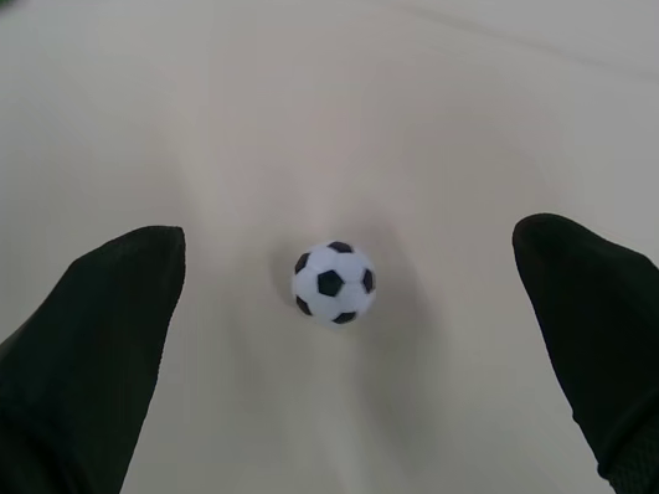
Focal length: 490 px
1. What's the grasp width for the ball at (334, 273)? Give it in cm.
2.3 cm.
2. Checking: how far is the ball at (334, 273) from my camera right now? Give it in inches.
5.2 in.
